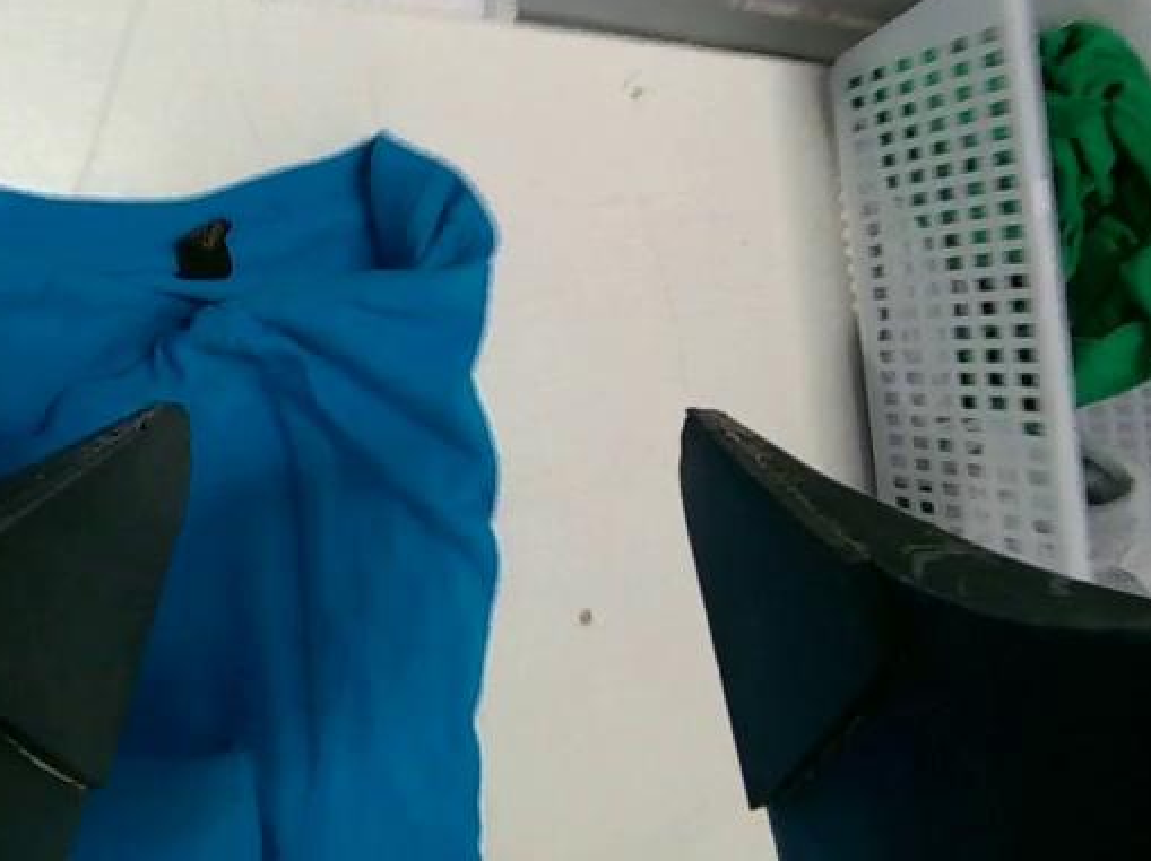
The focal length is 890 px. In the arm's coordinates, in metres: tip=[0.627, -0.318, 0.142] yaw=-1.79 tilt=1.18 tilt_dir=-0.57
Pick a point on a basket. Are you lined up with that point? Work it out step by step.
Basket: at (944, 276)
Going straight down, the gripper lands at: (169, 443)
Gap right in the picture ~ 0.321 m
Gap up in the picture ~ 0.081 m
Picture right, in the arm's axes = (cos(yaw), sin(yaw)) = (cos(-1.79), sin(-1.79)) = (-0.217, -0.976)
Picture up, in the arm's axes = (-sin(yaw), cos(yaw)) = (0.976, -0.217)
Move = gap right * picture right + gap up * picture up = 0.321 * (-0.217, -0.976) + 0.081 * (0.976, -0.217) = (0.009, -0.331) m
Target = tip + move = (0.627, -0.318) + (0.009, -0.331) = (0.636, -0.649) m
Distance to move = sqrt(0.009**2 + (-0.331)**2) = 0.331 m
Lined up (within 0.02 m)? 0.331 >= 0.02, so no
